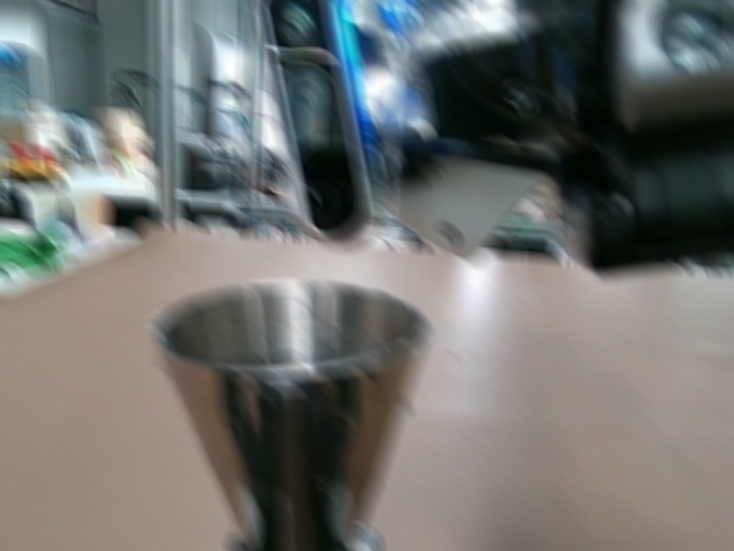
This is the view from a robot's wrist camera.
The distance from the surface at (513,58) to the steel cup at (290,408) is 0.132 m.
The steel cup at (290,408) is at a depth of 0.103 m.
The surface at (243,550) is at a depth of 0.149 m.
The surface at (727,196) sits 0.129 m from the camera.
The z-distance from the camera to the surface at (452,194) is 0.231 m.
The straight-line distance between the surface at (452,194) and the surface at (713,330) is 0.740 m.
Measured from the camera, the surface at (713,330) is 0.845 m away.
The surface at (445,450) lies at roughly 0.472 m from the camera.
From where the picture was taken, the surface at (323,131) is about 0.203 m away.
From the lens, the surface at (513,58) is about 0.194 m away.
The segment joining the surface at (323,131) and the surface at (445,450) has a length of 0.324 m.
